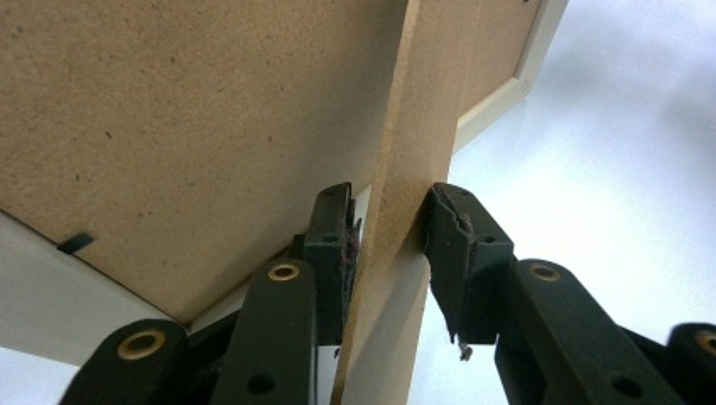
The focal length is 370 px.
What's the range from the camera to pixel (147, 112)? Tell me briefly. Depth: 9.6 cm.
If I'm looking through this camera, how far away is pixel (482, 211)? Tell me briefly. Looks like 8.7 cm.
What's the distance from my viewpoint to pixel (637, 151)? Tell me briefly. It's roughly 22.6 cm from the lens.
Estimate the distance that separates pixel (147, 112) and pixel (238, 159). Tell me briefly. Approximately 3.5 cm.
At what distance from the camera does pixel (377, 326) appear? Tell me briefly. Roughly 7.8 cm.
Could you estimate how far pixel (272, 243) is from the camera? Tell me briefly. The depth is 17.0 cm.
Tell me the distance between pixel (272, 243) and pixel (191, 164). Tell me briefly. That's roughly 6.5 cm.
